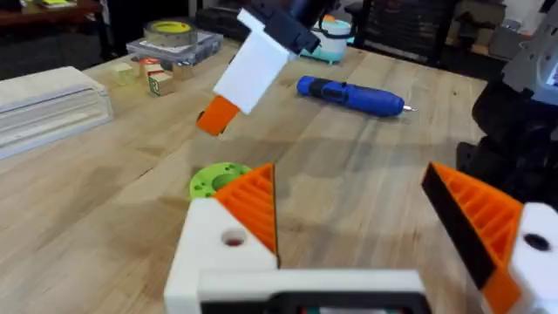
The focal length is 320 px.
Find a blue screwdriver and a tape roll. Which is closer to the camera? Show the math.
Blue screwdriver: pixel (378, 103), depth ≈ 58.0 cm
Tape roll: pixel (169, 33), depth ≈ 66.7 cm
Compare the depths: 58.0 < 66.7
Closer: blue screwdriver
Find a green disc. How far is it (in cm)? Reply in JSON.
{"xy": [212, 178], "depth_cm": 38.7}
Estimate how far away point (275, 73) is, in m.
0.265
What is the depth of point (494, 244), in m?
0.114
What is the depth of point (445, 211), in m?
0.143
